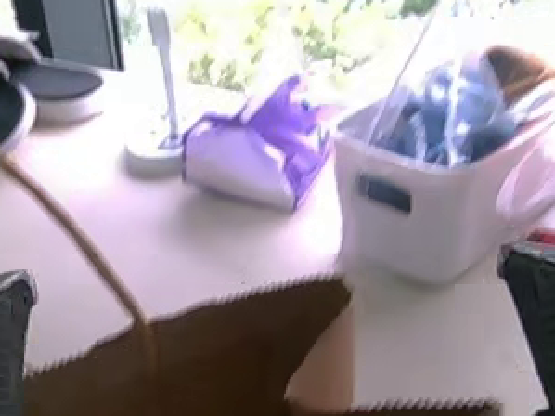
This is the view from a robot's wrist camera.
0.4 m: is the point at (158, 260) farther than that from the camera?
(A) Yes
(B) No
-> A
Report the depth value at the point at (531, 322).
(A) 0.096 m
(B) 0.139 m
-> A
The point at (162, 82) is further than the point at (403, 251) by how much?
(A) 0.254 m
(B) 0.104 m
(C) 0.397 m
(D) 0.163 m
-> D
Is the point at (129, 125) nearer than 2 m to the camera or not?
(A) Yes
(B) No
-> A
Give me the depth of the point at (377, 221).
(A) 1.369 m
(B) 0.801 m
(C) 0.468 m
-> C
